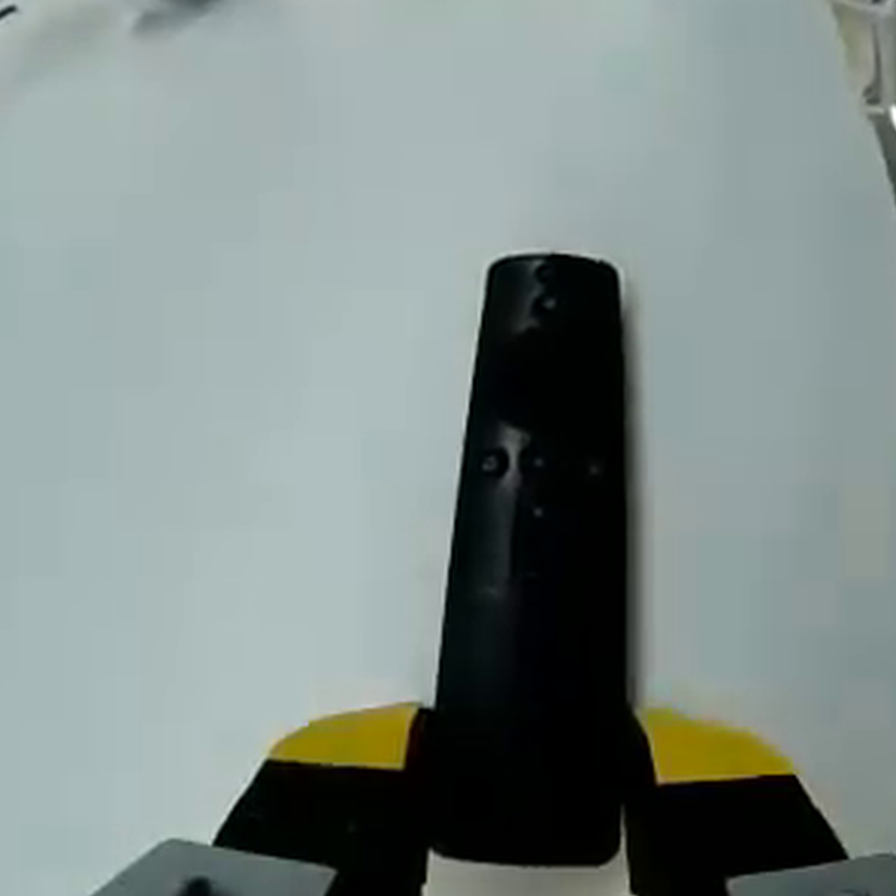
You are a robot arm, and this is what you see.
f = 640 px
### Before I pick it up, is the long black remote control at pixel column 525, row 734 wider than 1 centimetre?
Yes

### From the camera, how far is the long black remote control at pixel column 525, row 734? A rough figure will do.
10 centimetres

